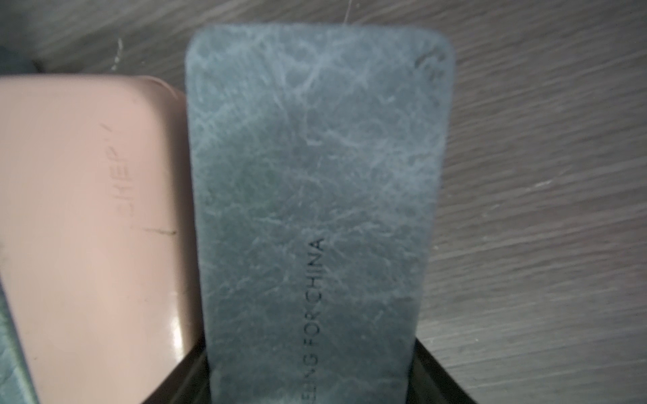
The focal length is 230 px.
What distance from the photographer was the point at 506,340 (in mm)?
99

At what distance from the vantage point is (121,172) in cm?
6.6

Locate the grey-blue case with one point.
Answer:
(314,174)

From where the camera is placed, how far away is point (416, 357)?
0.070 m

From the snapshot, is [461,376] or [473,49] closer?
[473,49]

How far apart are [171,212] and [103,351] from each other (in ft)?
0.192

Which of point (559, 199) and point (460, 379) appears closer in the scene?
point (559, 199)

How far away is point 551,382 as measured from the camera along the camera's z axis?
0.331 ft

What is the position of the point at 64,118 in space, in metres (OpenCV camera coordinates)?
(-0.072, -0.023, 0.065)

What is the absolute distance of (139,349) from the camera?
0.254 ft

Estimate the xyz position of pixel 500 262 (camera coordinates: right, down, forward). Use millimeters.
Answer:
(75, 23, 92)

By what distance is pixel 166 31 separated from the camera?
0.082 meters

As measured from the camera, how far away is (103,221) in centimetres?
6.9

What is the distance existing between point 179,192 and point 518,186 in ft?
0.385

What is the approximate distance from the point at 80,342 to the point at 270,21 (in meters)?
0.126

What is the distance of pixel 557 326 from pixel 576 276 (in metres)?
0.022

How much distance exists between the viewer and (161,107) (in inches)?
2.50
